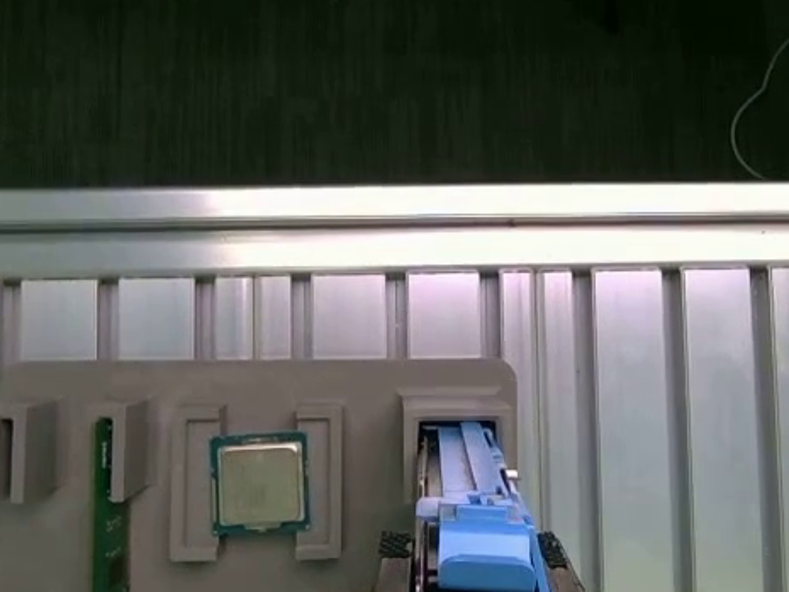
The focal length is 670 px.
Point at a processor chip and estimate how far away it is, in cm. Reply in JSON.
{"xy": [257, 470], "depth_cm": 25.4}
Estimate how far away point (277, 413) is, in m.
0.265
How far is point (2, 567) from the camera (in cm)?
26.0
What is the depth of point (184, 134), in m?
1.096
